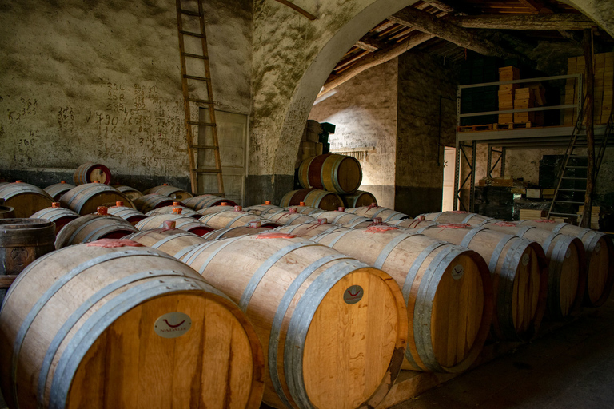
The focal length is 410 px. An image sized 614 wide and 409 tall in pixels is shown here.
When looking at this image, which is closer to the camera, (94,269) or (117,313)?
(117,313)

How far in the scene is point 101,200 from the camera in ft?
16.5

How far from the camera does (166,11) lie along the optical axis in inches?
331

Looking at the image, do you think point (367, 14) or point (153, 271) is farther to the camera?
point (367, 14)

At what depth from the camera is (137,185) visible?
8070mm

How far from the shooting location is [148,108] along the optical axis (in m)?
8.16

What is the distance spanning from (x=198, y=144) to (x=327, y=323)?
776cm

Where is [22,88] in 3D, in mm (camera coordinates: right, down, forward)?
(-4848, -1984, 6918)

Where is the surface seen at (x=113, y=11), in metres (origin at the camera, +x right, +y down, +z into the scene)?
(-3.73, -3.71, 7.80)

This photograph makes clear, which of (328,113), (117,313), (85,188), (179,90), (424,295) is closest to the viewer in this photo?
(117,313)

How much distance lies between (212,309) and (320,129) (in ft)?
32.6

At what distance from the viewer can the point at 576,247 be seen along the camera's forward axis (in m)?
3.54

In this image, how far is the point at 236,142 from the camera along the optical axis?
31.0 feet

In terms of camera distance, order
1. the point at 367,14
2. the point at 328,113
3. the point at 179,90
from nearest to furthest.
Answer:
1. the point at 367,14
2. the point at 179,90
3. the point at 328,113

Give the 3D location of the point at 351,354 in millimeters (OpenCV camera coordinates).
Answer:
(201, 679, 1836)

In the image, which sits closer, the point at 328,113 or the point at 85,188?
the point at 85,188

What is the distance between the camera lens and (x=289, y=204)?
8.30 m

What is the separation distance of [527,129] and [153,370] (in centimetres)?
935

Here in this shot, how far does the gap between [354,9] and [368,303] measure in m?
6.39

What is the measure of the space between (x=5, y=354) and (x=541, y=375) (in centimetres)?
313

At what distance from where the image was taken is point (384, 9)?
6902 millimetres

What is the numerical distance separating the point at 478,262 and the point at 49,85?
7.73 metres

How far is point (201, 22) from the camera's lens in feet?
28.3
